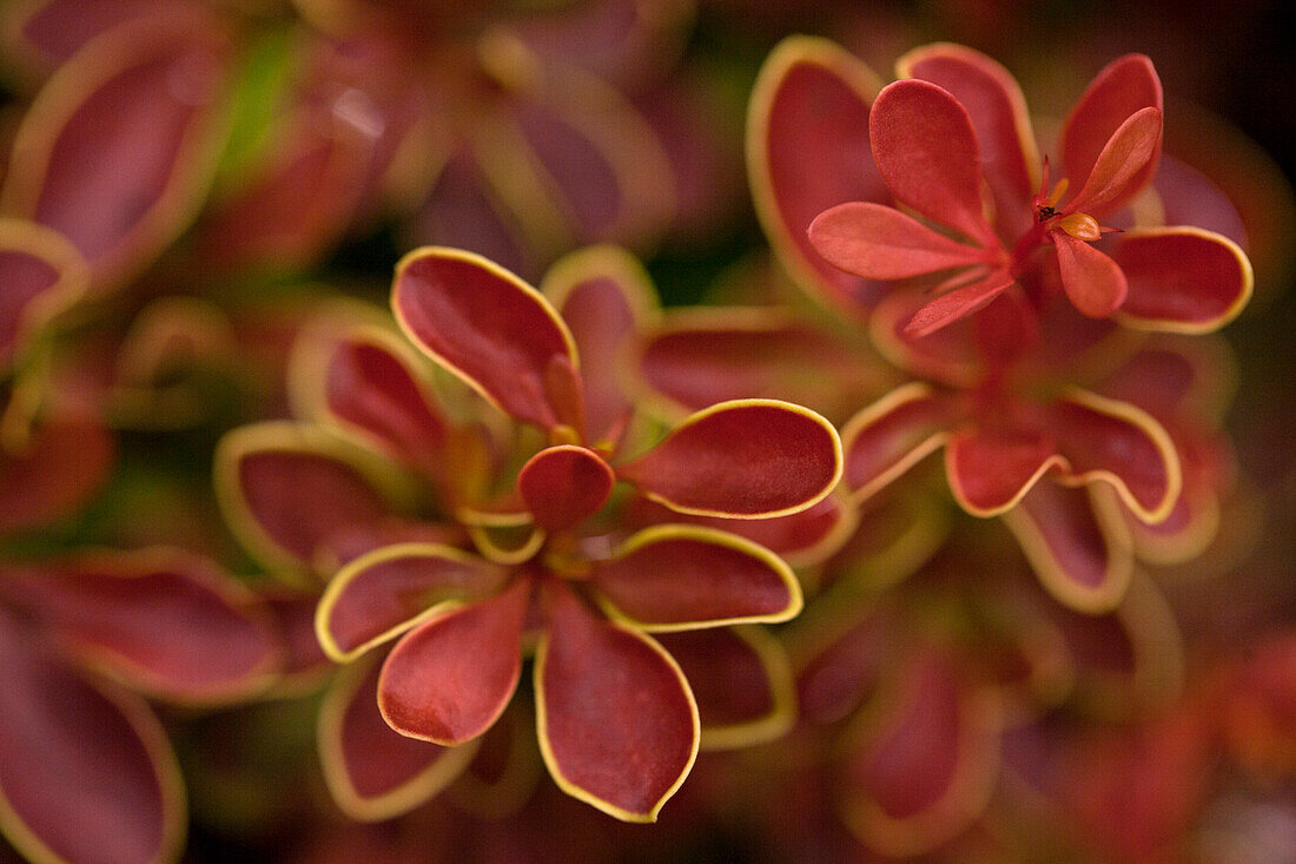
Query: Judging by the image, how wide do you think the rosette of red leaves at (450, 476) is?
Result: About 45 mm
